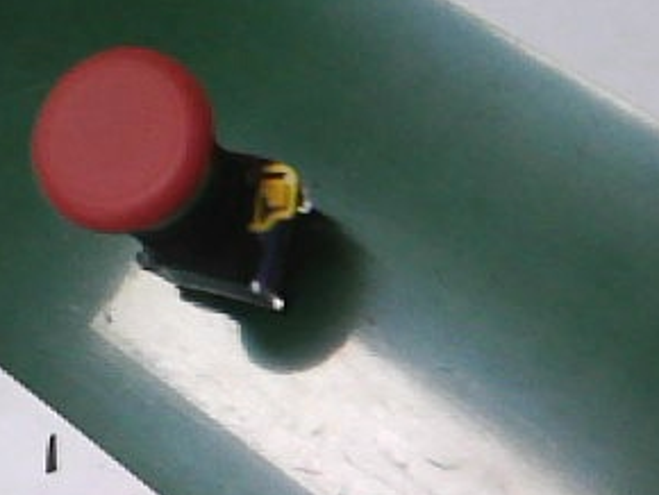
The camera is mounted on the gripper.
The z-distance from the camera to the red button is 0.222 m.
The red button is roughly 0.037 m across.
